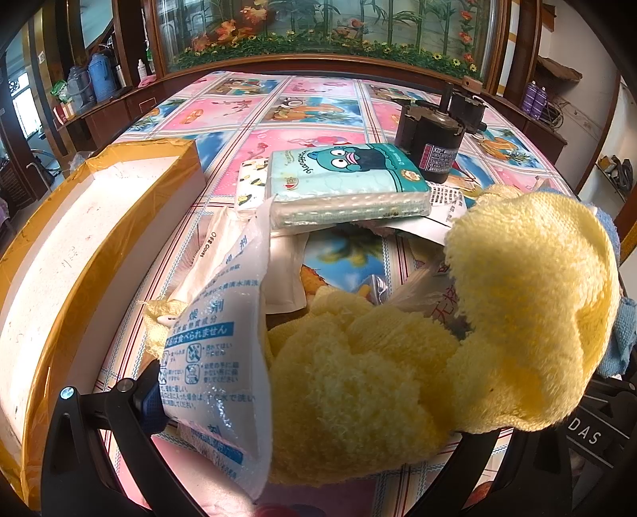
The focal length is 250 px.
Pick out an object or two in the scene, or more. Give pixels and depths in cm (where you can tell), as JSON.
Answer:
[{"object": "fluffy yellow towel", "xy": [398, 366], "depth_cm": 6.3}, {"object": "teal tissue pack", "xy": [342, 179], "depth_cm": 10.7}, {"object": "cartoon tablecloth", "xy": [259, 115], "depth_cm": 27.9}, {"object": "white foam box", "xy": [80, 259]}, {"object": "white desiccant packet", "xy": [215, 350], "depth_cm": 6.0}]

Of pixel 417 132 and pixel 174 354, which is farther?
pixel 417 132

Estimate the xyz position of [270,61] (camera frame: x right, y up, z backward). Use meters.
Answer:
(-0.174, 0.955, -0.877)

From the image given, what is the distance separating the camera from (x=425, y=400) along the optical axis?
57 millimetres

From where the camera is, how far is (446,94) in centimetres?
14.3

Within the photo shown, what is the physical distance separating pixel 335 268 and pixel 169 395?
10.6 cm

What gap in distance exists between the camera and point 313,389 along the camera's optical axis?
0.061 meters

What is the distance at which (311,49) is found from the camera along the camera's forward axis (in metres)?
0.865

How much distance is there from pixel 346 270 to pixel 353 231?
30 millimetres

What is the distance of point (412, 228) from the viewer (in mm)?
113

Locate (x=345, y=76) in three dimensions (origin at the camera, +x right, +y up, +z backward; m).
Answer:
(0.091, 0.428, -0.446)

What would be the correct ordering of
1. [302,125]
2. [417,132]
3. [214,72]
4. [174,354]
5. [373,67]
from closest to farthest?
[174,354], [417,132], [302,125], [214,72], [373,67]

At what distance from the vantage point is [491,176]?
21.2 centimetres

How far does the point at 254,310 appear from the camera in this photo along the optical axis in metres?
0.064

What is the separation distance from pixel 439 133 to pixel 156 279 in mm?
226

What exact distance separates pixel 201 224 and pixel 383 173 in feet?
0.407

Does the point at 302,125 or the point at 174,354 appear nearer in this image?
the point at 174,354

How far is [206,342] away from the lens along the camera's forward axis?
0.062 meters
